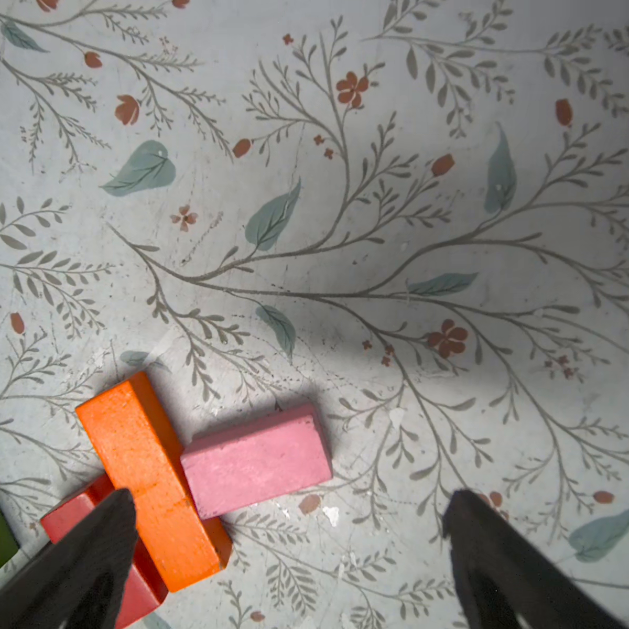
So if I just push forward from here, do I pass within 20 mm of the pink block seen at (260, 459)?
No.

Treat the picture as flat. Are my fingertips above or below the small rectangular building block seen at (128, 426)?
Below.

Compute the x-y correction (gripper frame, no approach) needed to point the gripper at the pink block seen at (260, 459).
16 mm left / 31 mm down.

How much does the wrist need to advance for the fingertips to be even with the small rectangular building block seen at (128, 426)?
51 mm.

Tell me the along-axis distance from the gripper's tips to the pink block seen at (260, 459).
43 mm.

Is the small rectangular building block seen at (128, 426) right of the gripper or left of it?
Left.

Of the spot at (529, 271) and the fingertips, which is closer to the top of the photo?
The spot at (529, 271).

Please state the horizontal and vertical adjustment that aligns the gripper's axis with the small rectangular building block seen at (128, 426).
73 mm left / 22 mm down.

